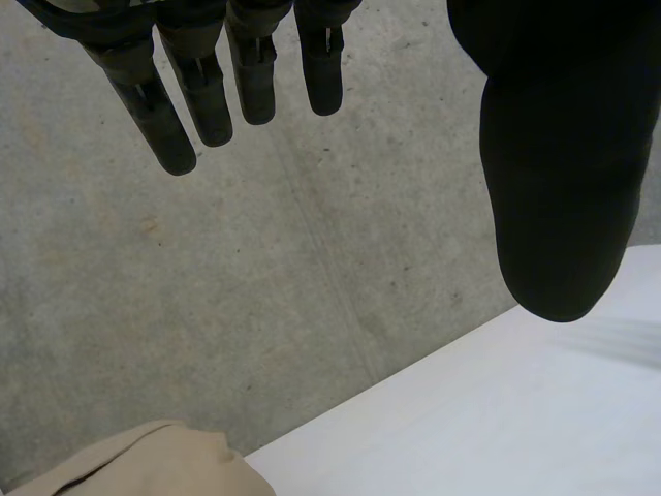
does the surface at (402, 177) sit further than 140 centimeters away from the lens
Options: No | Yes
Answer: No
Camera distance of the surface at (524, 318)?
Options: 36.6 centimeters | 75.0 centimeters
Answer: 75.0 centimeters
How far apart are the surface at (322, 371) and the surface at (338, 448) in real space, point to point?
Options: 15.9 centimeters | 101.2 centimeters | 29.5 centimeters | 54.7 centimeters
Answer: 15.9 centimeters
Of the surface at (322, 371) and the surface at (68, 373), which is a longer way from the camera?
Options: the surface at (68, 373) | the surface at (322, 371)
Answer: the surface at (322, 371)
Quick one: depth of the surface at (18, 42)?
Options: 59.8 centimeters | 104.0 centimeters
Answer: 59.8 centimeters
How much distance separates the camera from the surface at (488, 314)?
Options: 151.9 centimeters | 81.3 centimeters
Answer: 81.3 centimeters
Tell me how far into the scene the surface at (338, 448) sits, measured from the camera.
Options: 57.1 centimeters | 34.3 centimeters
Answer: 57.1 centimeters
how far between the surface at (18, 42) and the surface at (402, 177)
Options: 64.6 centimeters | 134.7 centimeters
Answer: 64.6 centimeters
